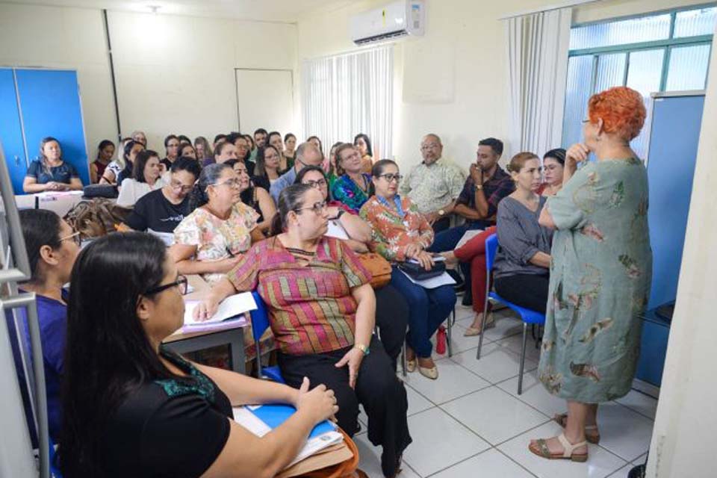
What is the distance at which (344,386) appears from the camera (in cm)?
196

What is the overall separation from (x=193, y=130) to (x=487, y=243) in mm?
6153

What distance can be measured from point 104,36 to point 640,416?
779 centimetres

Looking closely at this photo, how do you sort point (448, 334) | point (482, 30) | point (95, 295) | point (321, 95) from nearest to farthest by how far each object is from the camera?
point (95, 295) → point (448, 334) → point (482, 30) → point (321, 95)

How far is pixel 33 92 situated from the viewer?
20.4 feet

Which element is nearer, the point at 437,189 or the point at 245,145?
the point at 437,189

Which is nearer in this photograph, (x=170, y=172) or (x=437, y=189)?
(x=170, y=172)

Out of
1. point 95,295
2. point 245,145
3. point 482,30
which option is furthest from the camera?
point 245,145

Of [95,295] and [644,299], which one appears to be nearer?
[95,295]

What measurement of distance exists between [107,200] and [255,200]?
4.32 ft

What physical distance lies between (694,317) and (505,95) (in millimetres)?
3603

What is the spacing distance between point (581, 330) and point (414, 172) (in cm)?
328

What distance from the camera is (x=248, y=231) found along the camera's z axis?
9.36 feet

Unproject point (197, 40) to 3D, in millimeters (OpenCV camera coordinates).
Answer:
(-2511, -3094, 7625)

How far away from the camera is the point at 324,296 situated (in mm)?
2107

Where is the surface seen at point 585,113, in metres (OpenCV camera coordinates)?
(1.88, -1.04, 4.05)

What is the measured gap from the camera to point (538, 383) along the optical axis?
9.35ft

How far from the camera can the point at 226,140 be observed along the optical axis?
5.66m

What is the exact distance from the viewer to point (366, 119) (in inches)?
264

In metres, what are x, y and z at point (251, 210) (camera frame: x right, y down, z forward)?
(-0.67, -0.18, 3.05)

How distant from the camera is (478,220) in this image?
14.3 feet

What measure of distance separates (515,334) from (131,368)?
118 inches

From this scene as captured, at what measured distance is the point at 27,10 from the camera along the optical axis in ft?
21.3
